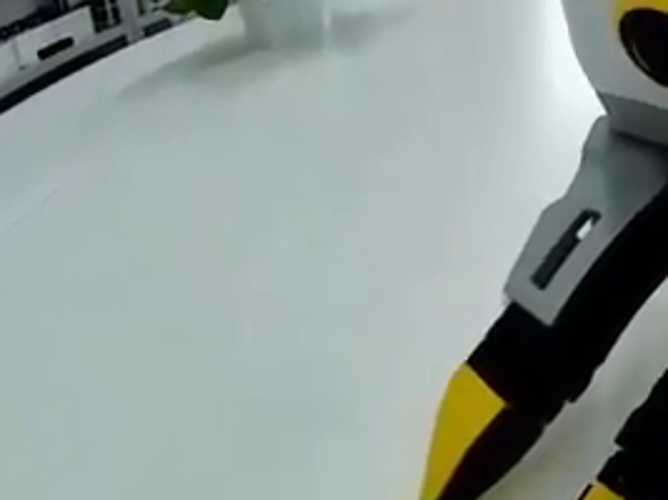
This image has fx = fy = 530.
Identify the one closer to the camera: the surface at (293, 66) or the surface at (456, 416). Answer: the surface at (456, 416)
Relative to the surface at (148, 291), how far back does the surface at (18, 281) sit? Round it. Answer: 0.04 metres
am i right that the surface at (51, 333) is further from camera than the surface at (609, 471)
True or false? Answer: true
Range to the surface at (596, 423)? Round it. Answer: 0.16 metres
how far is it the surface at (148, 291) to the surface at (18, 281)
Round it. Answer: 0.12 metres
